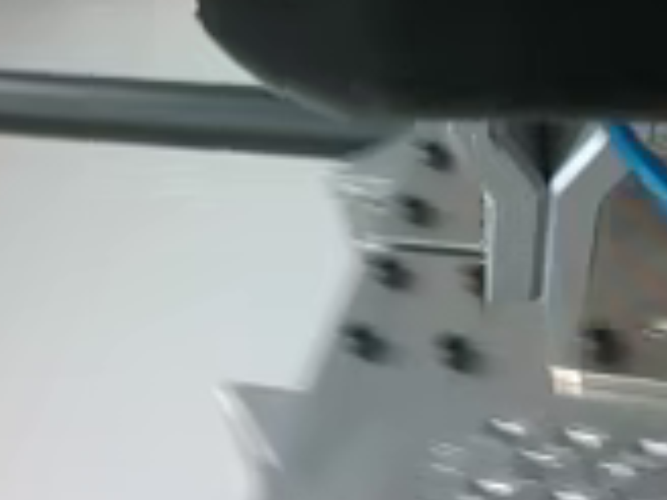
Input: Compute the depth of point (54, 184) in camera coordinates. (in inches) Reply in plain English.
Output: Point (54, 184) has a depth from the camera of 65 inches.
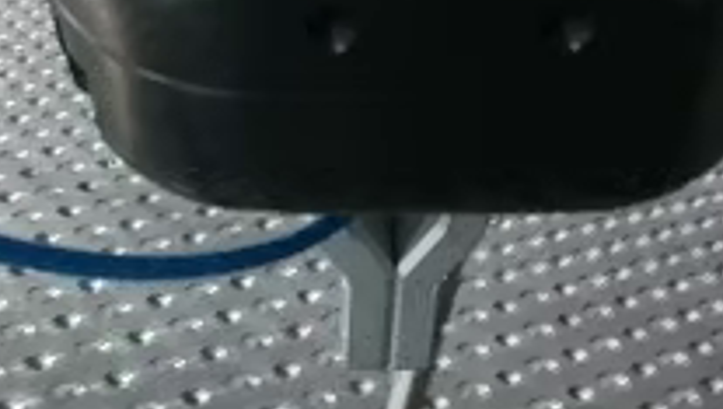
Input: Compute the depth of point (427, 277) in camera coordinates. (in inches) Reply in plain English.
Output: Point (427, 277) has a depth from the camera of 6 inches.
